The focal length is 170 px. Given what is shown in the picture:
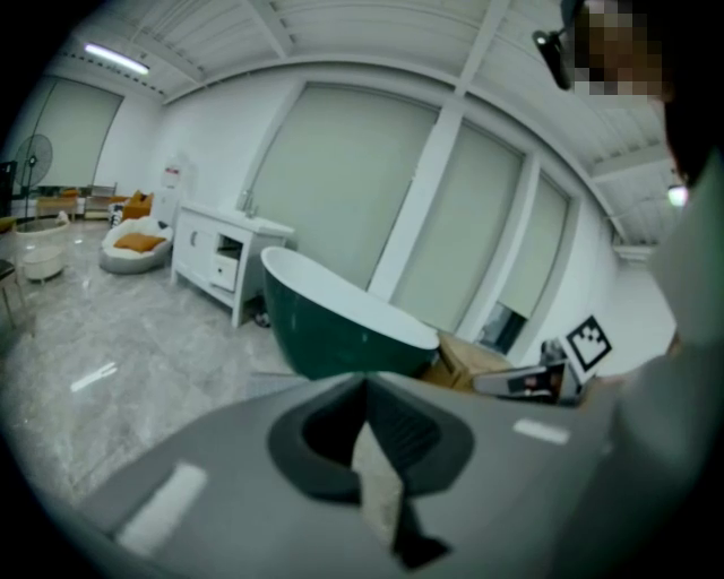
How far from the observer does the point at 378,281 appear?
4.720 ft

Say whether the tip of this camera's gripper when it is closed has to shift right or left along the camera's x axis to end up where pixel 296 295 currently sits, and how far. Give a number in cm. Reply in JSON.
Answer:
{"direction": "left", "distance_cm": 32.0}

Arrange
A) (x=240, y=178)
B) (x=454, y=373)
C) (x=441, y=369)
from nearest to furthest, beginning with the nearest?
1. (x=454, y=373)
2. (x=441, y=369)
3. (x=240, y=178)

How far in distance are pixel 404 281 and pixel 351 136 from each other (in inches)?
58.62

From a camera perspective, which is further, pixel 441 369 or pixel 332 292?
pixel 332 292

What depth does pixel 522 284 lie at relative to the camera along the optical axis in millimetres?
1430

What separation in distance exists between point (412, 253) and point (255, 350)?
146.5cm

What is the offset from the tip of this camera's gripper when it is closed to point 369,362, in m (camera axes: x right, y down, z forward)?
(0.021, 0.349, 0.801)

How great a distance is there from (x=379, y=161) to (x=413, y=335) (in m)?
1.553

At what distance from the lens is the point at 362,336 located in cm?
84.1

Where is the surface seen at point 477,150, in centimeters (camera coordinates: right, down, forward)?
(110.8, -136.7, 119.4)

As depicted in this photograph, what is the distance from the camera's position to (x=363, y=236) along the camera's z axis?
4.907 ft

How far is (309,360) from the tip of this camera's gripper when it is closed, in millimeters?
926

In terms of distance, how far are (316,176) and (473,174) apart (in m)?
1.488

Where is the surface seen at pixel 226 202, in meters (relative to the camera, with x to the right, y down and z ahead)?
(-1.438, -0.923, 1.382)

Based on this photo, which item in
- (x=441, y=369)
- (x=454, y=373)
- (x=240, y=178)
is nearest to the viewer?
(x=454, y=373)

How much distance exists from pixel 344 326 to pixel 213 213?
1.250 meters

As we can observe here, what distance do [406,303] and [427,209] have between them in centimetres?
84.8

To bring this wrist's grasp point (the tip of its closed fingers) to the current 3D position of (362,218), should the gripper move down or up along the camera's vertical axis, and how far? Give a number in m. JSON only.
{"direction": "up", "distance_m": 0.702}

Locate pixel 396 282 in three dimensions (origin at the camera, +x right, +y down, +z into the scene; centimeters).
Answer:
(27.4, -7.4, 142.5)

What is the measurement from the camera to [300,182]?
1.422m

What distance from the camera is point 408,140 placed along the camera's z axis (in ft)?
4.131

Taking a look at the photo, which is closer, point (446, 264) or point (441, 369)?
point (441, 369)

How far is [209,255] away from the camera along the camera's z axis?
3.321 feet

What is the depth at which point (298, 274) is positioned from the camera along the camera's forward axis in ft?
4.100

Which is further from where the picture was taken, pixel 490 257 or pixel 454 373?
pixel 490 257

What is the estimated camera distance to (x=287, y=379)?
922 millimetres
